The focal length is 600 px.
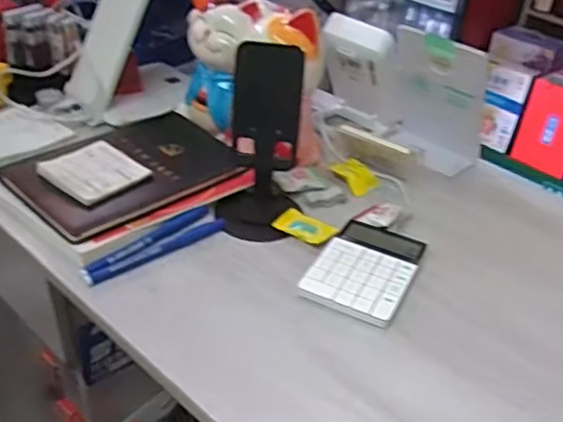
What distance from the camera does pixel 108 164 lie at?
604 mm

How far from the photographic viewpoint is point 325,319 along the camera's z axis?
0.491 metres

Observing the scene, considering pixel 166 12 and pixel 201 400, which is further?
pixel 166 12

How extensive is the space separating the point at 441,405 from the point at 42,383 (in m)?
0.888

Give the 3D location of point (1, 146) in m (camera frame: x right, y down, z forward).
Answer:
(-0.306, -0.068, 0.672)

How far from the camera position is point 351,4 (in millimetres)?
2477

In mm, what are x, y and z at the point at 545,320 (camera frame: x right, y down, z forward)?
(236, 98, 517)

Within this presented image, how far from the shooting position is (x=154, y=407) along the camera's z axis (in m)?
0.747

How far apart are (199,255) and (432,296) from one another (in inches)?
8.50

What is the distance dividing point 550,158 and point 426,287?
6.234 feet

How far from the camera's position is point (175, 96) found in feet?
2.617

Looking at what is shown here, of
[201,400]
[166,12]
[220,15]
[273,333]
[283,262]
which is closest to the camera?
[201,400]

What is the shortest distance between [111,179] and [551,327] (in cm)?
43.2

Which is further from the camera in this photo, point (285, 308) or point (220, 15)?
point (220, 15)

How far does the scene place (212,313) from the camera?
48.5cm

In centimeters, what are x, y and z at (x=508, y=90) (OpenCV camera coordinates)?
(85.0, -44.3, 225.0)

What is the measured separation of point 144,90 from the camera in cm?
78.2

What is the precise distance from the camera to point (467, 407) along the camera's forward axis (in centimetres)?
43.5

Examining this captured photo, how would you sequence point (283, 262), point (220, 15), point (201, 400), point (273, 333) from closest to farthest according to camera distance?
point (201, 400)
point (273, 333)
point (283, 262)
point (220, 15)

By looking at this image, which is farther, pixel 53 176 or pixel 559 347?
pixel 53 176

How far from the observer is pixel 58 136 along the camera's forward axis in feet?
2.313

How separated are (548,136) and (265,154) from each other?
187.5 centimetres

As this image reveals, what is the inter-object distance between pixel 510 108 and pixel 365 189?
1783mm
